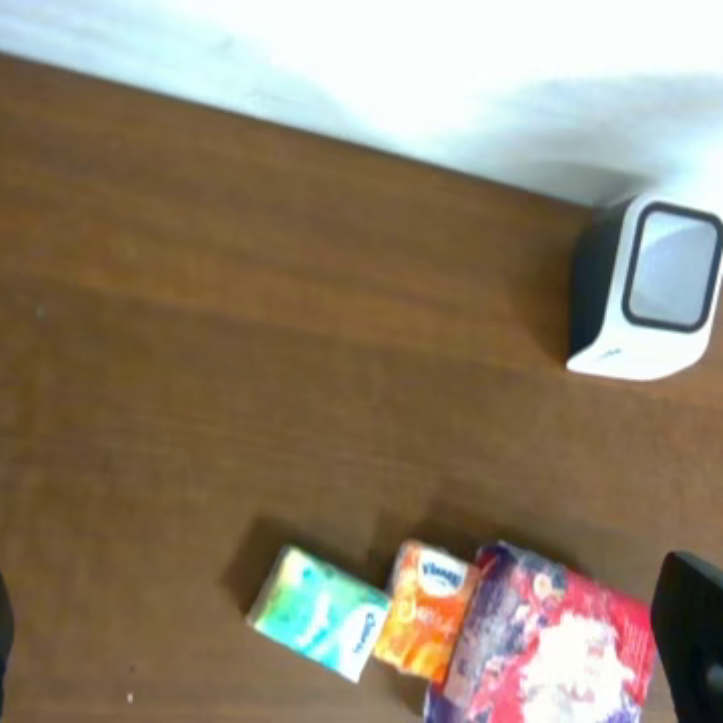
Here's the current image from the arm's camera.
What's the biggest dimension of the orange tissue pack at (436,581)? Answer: 7.9 centimetres
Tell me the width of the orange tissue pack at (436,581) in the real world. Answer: 4.8 centimetres
